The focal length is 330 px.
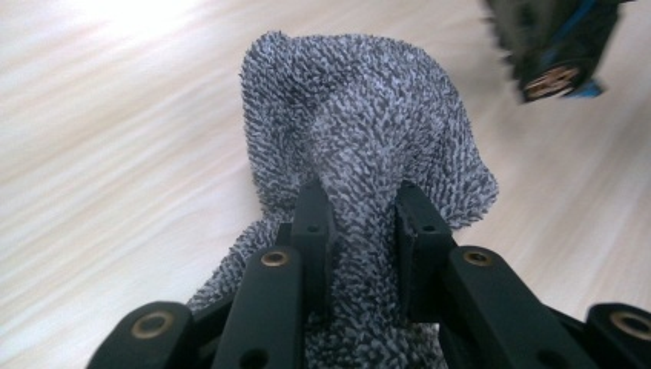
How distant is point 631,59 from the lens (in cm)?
23.6

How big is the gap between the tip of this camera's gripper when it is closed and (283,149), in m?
0.032

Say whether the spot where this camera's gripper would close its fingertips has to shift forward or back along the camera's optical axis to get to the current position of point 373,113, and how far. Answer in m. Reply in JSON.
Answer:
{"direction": "back", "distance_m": 0.022}

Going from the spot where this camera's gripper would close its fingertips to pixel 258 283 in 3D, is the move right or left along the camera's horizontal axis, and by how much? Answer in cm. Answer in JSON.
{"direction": "left", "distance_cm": 2.2}

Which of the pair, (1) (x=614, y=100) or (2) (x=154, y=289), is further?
(1) (x=614, y=100)

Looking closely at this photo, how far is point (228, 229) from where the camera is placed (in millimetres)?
145

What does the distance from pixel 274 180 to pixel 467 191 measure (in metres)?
0.064

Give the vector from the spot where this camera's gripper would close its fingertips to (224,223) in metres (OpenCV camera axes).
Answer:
(-0.053, 0.010, 0.032)

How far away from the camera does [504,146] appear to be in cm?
18.7

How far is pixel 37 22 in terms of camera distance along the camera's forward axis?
6.39 inches

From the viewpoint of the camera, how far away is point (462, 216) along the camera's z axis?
4.10 inches

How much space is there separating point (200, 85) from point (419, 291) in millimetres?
144

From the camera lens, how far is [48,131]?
14.5 cm

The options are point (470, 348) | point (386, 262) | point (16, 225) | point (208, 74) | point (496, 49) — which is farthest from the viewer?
point (496, 49)

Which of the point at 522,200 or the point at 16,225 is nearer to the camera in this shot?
the point at 16,225

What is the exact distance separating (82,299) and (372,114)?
0.127m

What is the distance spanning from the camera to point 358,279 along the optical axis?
0.080 metres

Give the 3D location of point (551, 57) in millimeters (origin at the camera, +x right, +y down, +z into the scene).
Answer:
(96, -54, 141)

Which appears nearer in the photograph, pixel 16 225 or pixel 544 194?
pixel 16 225

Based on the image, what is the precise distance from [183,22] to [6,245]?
0.130 m

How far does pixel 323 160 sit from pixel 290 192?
1.07 inches

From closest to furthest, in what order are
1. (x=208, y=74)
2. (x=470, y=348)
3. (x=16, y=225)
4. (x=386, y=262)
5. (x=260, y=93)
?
(x=470, y=348) < (x=386, y=262) < (x=260, y=93) < (x=16, y=225) < (x=208, y=74)

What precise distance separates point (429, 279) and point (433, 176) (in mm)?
37

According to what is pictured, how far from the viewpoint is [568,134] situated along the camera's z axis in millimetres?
200

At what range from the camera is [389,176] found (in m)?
0.090

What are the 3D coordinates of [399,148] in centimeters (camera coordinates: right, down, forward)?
(2.1, -1.0, 9.3)

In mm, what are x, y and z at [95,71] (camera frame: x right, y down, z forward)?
(-111, -54, 159)
